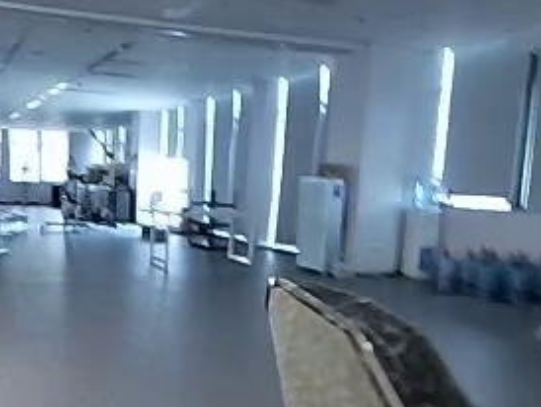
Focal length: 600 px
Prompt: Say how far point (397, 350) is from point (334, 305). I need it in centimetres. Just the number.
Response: 1.2

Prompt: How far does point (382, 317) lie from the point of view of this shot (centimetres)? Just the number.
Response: 7.8

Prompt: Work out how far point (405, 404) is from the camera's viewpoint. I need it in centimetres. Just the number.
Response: 6.4

